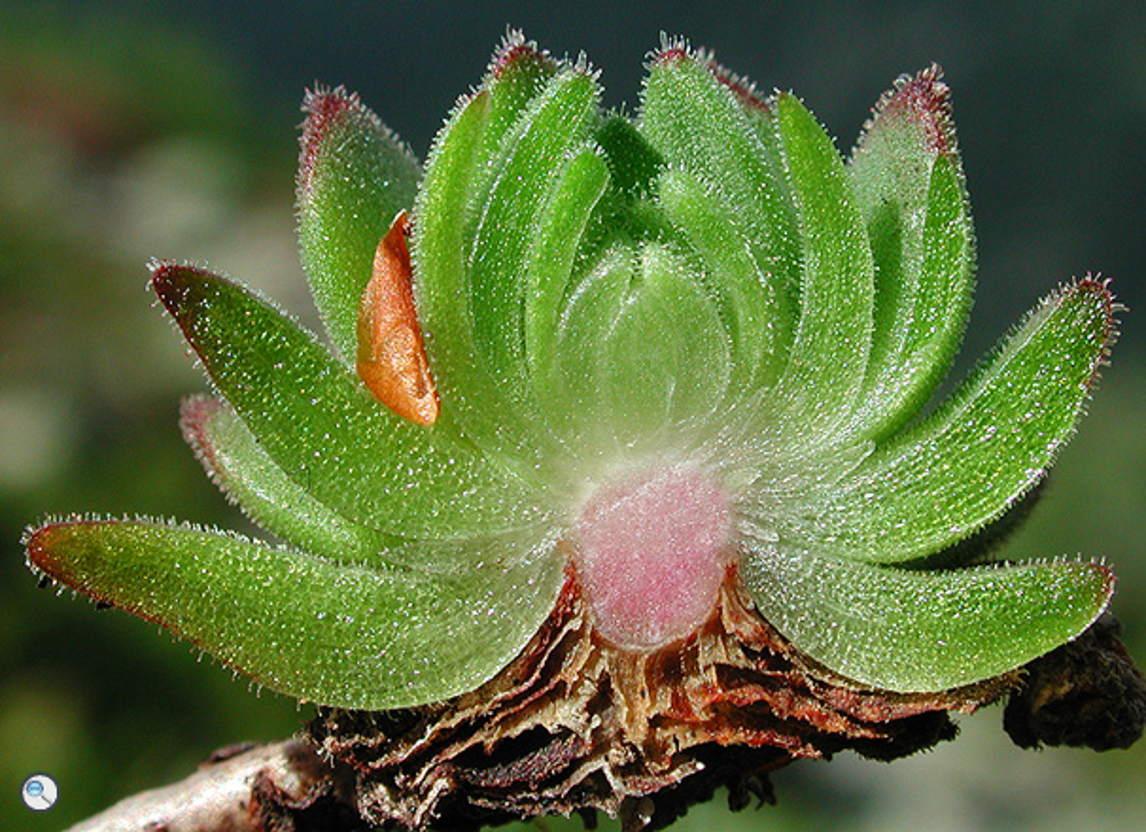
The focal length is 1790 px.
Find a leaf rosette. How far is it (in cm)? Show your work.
Position in the image: (609, 401)
Endpoints: (27, 537), (1101, 356)
Size in the image = √((1101 − 27)² + (537 − 356)²) = 1089 px
True size ≈ 2.6 cm
Depth = focal length × true size / size in the image = 1790 × 2.6 / 1089 = 4.3 cm
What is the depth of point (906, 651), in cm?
4.1
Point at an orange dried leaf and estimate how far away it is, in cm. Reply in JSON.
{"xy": [394, 333], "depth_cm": 4.2}
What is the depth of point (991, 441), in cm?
4.2
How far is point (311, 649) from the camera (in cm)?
4.1
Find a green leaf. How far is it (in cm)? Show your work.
Position in the image: (316, 609)
Endpoints: (33, 564), (532, 636)
Size in the image = √((532 − 33)² + (636 − 564)²) = 504 px
True size ≈ 1.2 cm
Depth = focal length × true size / size in the image = 1790 × 1.2 / 504 = 4.3 cm
